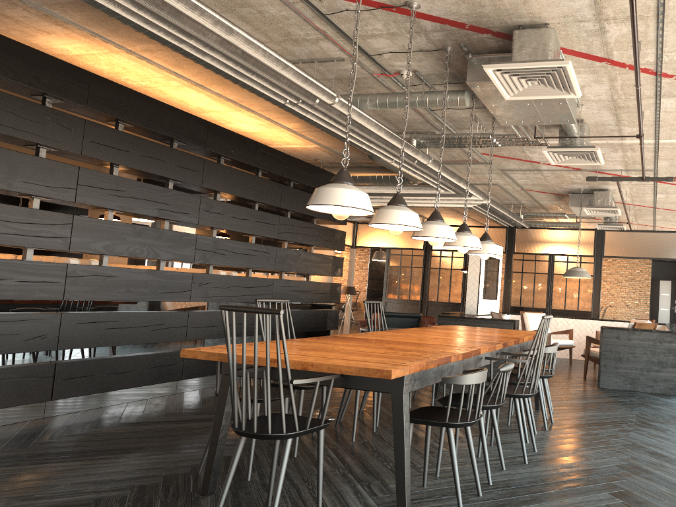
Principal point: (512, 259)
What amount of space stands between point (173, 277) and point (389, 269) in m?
8.84

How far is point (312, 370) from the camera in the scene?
8.31 ft

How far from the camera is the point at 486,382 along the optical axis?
7294 millimetres

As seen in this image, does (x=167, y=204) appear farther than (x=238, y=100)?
No

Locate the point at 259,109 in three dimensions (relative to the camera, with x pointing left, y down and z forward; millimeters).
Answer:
(2869, -1699, 6230)

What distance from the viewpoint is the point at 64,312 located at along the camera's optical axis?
432 centimetres

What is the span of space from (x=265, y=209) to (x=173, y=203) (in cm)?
303

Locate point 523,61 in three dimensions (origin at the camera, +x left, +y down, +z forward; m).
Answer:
(-0.08, -1.37, 3.79)

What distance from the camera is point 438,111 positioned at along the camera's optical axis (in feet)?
19.5

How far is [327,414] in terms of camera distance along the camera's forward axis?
16.2 ft

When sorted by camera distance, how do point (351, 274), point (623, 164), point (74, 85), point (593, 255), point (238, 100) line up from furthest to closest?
point (351, 274), point (593, 255), point (623, 164), point (238, 100), point (74, 85)

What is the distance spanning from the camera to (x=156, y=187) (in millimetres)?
5039

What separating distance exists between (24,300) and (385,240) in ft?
29.6

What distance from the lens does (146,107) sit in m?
4.90

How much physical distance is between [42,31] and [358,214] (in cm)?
368

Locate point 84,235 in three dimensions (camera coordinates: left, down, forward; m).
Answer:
(3.44, -0.19, 4.42)

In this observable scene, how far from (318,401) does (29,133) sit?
10.5 ft

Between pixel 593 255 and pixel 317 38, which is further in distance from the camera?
pixel 593 255

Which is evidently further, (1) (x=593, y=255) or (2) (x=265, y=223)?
(1) (x=593, y=255)

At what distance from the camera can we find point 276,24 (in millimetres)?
4164

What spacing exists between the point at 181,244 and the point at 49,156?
4083mm

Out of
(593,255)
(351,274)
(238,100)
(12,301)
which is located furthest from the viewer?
(351,274)

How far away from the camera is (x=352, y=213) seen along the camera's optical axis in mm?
3160
